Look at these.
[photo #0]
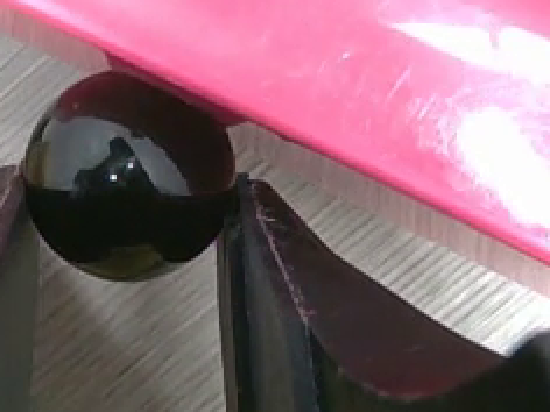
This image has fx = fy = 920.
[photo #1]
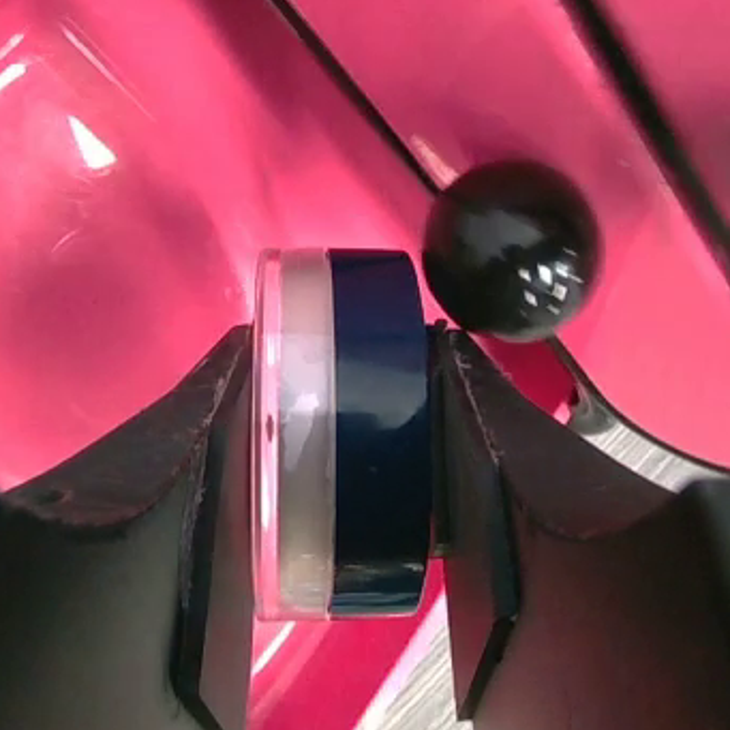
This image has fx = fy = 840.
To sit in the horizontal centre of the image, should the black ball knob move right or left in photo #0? right
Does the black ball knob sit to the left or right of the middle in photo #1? right
